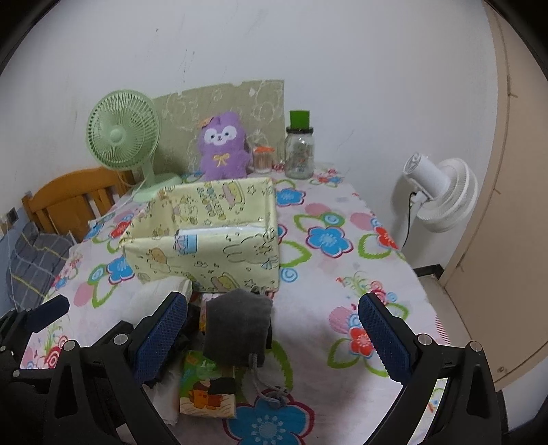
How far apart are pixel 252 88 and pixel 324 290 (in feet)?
1.896

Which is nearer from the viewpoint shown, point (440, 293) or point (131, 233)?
point (131, 233)

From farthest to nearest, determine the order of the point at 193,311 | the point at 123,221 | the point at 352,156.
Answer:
the point at 352,156 → the point at 123,221 → the point at 193,311

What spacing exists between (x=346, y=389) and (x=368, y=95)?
0.746 m

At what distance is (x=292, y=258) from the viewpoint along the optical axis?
1.044 feet

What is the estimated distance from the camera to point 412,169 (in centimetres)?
53.6

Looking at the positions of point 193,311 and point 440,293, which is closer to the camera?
point 193,311

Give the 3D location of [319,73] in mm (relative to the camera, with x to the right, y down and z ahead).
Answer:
(141, -485, 487)

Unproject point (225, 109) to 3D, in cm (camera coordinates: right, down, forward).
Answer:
(-14.2, -37.9, 54.8)

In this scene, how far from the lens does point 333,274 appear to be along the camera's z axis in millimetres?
288

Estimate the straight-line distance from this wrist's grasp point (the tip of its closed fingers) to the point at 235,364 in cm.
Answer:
9.5

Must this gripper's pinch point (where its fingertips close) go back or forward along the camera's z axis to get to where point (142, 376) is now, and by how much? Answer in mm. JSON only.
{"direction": "back", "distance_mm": 74}

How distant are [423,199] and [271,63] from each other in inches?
25.60

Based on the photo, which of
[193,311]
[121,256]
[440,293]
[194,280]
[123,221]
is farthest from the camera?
[440,293]

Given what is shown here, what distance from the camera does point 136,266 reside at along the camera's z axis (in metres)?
0.226

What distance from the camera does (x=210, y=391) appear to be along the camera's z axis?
0.146m

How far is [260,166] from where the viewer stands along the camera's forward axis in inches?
23.30

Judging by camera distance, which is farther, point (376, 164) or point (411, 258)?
point (411, 258)

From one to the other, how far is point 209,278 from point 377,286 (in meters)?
0.225

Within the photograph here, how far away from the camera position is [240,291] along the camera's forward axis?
0.204m

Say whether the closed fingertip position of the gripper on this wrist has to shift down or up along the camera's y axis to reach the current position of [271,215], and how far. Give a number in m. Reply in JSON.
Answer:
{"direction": "up", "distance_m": 0.058}

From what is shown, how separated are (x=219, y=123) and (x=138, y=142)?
9.40 inches

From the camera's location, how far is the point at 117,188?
0.617m

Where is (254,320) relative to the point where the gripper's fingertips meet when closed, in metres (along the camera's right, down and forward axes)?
(-0.017, 0.040, 0.046)

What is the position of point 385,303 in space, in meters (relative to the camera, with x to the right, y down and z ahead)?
(0.149, 0.090, 0.240)

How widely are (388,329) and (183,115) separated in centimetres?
70.7

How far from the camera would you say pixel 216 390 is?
147 millimetres
